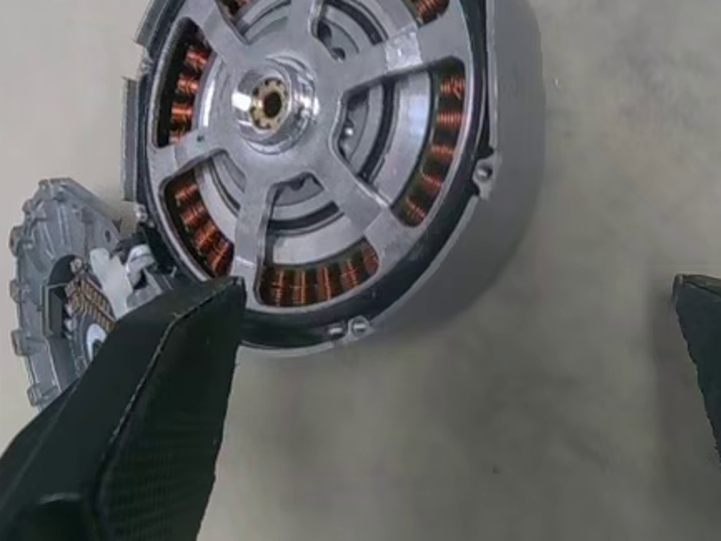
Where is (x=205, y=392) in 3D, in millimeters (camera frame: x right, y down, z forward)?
(-20, 16, 86)

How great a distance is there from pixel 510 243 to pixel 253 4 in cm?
7.0

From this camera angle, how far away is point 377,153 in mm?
114

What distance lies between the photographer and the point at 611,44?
4.42 inches

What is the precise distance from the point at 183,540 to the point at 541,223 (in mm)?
78

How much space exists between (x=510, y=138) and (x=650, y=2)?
0.04 metres

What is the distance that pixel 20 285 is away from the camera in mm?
185

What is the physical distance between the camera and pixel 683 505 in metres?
0.10

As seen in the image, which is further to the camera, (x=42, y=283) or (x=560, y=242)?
(x=42, y=283)

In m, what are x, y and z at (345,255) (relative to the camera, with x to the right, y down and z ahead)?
(-0.002, -0.003, 0.119)

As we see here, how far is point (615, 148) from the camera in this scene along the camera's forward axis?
0.11 meters

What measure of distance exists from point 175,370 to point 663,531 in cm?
8.2

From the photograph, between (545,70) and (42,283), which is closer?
(545,70)

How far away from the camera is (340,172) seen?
0.11m

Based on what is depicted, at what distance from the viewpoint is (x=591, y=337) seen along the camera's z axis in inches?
4.44

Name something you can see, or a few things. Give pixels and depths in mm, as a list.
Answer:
- spoked rotor (290, 107): 114 mm
- lid (45, 257): 174 mm

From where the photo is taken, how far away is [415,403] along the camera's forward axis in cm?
13.2
